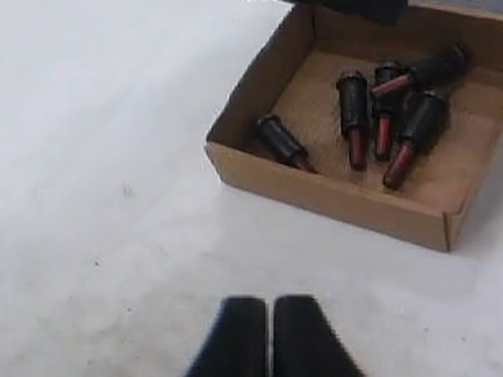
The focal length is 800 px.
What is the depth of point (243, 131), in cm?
52.0
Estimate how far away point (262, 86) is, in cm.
53.4
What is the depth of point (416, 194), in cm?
47.6
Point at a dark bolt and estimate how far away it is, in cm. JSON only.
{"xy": [431, 115], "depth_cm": 49.3}
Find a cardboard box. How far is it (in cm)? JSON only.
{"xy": [318, 41], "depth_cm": 57.7}
